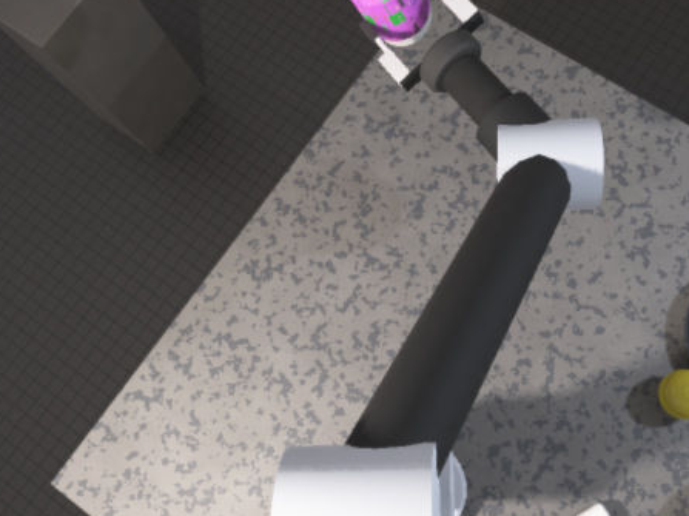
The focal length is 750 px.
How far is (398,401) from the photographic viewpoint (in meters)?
0.50

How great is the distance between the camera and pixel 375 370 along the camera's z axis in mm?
910

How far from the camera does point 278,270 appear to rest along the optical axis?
967mm

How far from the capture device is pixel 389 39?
2.749 ft

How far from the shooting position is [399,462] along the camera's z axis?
1.486 ft

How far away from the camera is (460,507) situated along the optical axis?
0.82 m

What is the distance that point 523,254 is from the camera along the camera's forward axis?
0.60 meters

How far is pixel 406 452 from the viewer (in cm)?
46.2

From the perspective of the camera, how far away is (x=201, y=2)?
6.178 ft
